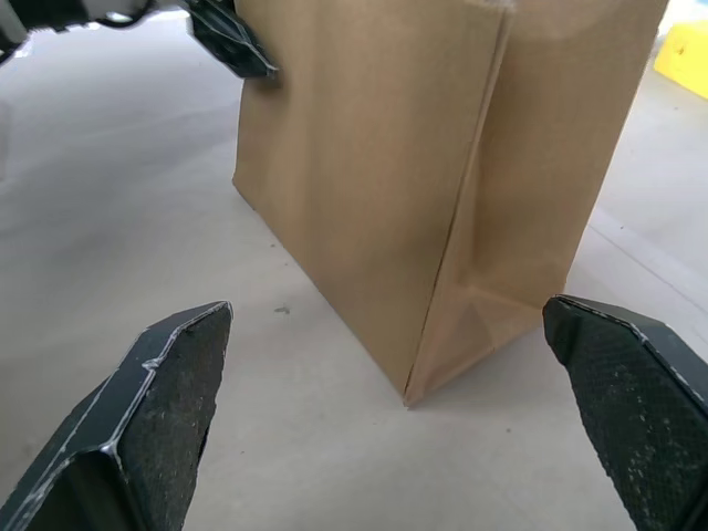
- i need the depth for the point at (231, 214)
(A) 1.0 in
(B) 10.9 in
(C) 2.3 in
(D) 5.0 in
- B
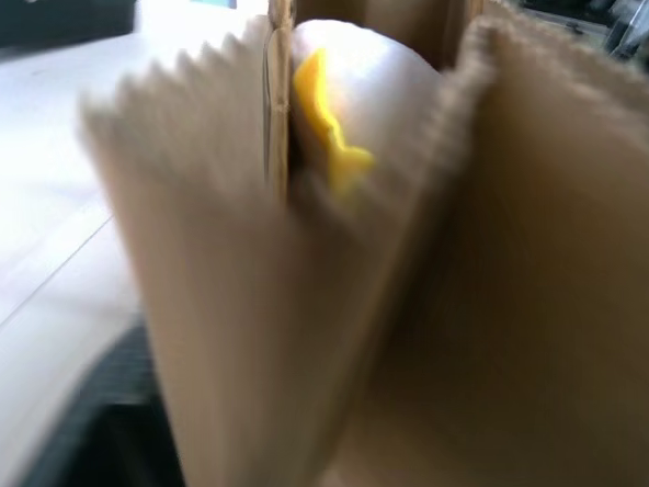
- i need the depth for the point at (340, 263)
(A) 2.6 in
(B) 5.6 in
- A
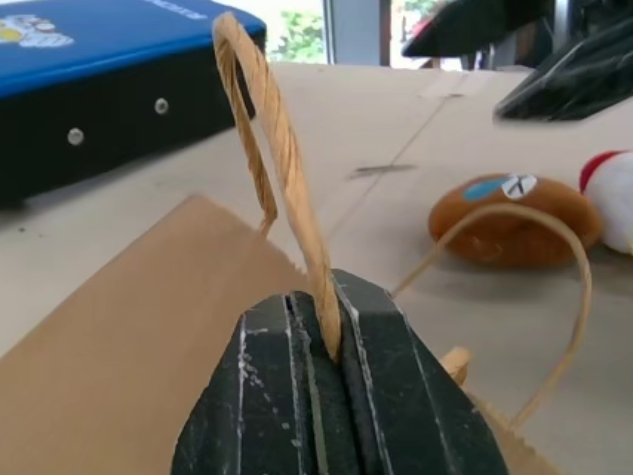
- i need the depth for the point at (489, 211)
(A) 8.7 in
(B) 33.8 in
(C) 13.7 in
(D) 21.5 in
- C
